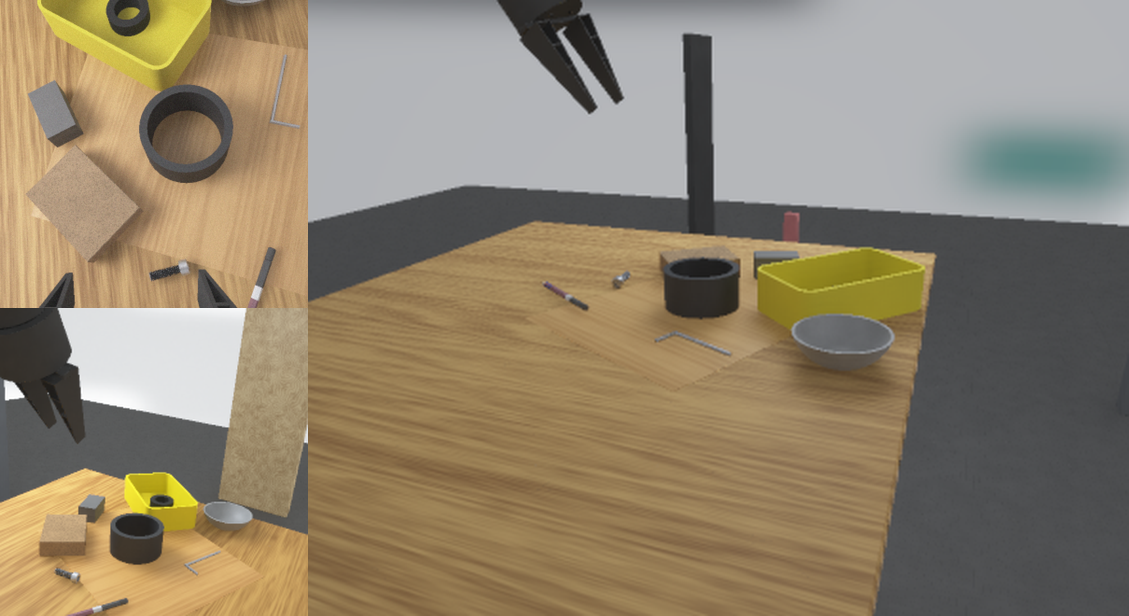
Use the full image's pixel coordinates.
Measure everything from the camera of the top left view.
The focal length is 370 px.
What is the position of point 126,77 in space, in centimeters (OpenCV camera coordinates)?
(-3.3, -9.2, 44.8)

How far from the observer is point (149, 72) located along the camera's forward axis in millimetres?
400

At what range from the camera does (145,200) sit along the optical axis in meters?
0.403

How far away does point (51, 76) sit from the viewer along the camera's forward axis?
1.509ft

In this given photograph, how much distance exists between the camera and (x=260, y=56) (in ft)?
1.434

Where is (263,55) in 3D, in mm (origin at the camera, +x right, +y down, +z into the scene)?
(126, -113, 437)

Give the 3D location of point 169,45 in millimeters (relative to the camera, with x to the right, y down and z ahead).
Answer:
(18, -130, 451)

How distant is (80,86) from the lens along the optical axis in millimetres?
451

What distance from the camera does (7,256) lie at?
401 millimetres

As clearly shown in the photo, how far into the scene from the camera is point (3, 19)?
49.3cm

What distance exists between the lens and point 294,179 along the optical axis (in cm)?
39.3

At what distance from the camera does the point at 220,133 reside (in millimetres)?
410
